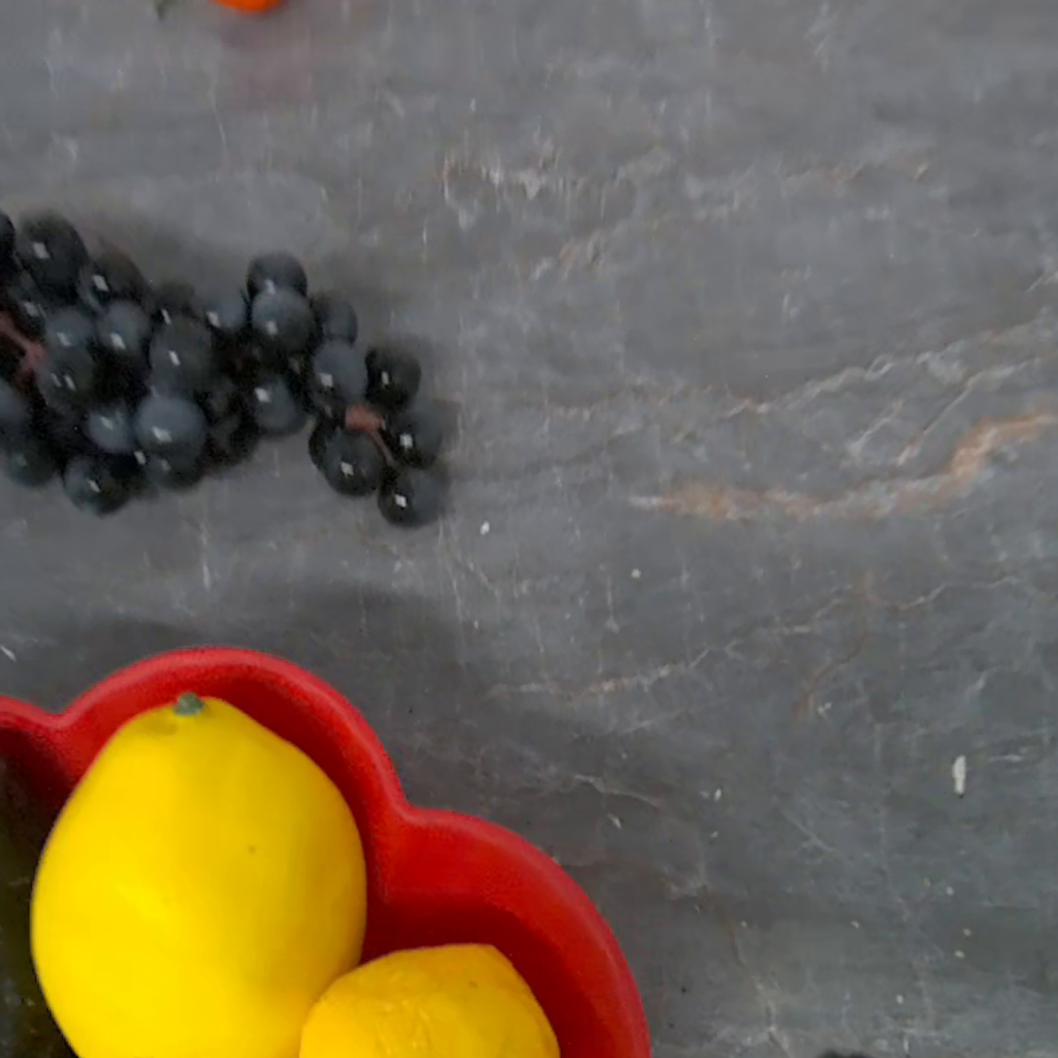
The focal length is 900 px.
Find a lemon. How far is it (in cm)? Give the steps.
Position in the image: (203, 872)
Edges: (54, 828), (329, 982)
Apparent size = √((329 − 54)² + (982 − 828)²) = 315 px
Actual size ≈ 6.4 cm
Depth = focal length × actual size / apparent size = 900 × 6.4 / 315 = 18.3 cm
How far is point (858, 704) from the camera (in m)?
0.24
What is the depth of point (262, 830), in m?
0.18
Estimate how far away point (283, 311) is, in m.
0.25
